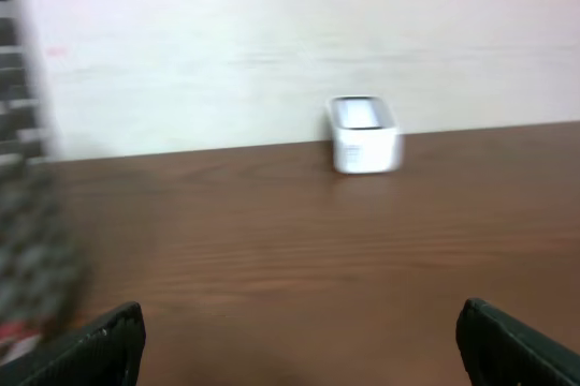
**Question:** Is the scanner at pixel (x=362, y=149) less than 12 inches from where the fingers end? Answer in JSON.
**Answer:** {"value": false}

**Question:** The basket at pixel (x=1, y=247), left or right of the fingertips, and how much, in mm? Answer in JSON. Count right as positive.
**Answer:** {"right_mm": -178}

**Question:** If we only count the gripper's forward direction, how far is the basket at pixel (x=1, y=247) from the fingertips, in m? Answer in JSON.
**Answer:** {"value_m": 0.101}

